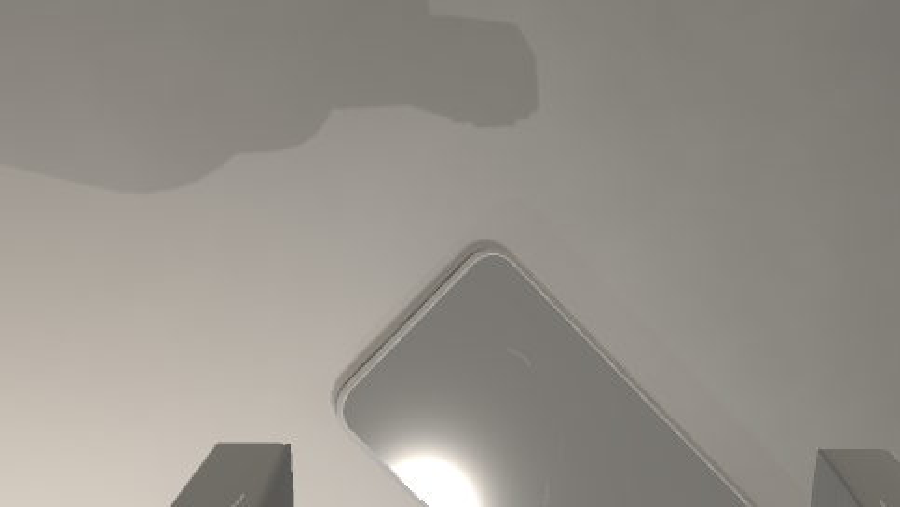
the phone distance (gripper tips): 14 cm.
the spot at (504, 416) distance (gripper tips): 14 cm.
